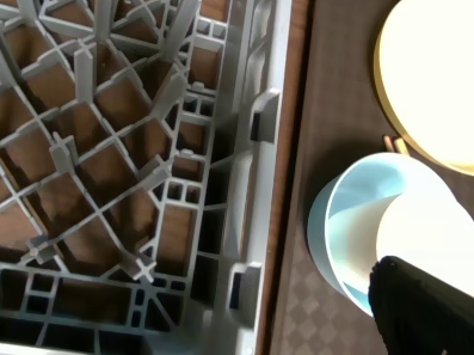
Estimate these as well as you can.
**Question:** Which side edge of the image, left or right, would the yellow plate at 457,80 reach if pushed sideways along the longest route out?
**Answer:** Left

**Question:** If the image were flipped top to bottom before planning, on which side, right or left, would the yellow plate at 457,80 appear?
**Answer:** Right

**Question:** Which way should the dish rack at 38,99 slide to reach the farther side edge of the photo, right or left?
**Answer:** Right

